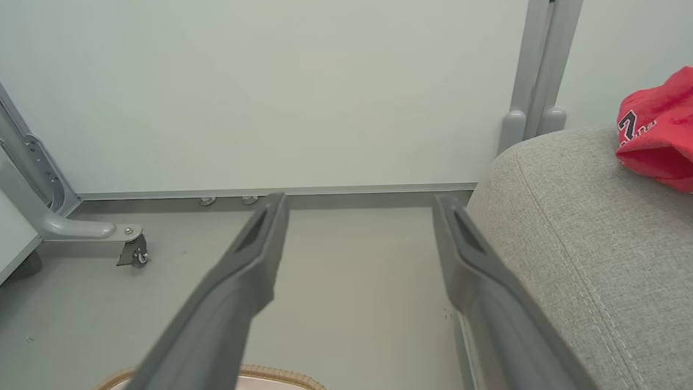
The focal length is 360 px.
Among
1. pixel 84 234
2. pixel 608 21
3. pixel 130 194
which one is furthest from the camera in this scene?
pixel 130 194

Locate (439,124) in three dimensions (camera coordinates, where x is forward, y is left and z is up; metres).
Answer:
(0.684, -0.175, 0.133)

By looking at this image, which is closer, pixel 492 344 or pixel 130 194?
pixel 492 344

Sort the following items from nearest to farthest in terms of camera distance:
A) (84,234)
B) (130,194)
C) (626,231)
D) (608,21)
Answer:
(626,231) < (608,21) < (84,234) < (130,194)

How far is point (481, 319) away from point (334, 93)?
63.2cm

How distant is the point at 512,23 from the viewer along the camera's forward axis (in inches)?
22.49

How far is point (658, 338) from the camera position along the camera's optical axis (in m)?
0.198

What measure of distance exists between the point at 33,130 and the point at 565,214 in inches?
39.40

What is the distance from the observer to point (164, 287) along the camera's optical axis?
0.728m

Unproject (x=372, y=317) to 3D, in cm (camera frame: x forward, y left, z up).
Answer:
(62.6, -4.5, -21.4)

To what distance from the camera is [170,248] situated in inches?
32.27

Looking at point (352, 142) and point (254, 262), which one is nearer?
point (254, 262)

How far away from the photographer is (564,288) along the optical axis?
25.6 centimetres

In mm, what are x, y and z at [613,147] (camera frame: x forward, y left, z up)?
(335, -251, 45)

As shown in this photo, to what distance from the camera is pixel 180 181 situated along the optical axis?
82.2cm

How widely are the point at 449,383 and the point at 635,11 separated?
0.637 metres

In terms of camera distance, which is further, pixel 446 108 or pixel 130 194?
pixel 130 194

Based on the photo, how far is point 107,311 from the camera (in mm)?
694

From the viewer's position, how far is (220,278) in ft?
0.260

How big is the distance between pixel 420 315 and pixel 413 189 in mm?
275

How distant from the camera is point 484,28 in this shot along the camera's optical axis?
1.903ft

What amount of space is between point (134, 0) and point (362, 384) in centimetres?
72.1

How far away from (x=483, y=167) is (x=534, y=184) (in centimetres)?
40.9
